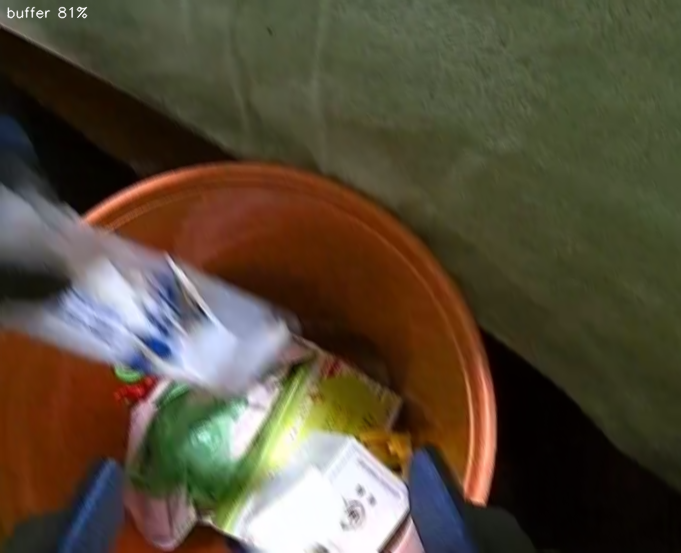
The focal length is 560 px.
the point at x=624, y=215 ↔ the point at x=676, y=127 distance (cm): 4
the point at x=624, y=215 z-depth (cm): 14
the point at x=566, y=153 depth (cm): 14
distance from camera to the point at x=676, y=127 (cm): 11
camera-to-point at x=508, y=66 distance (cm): 13
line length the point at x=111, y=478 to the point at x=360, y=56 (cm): 14
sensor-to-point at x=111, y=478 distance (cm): 10
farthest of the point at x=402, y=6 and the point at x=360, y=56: point at x=360, y=56
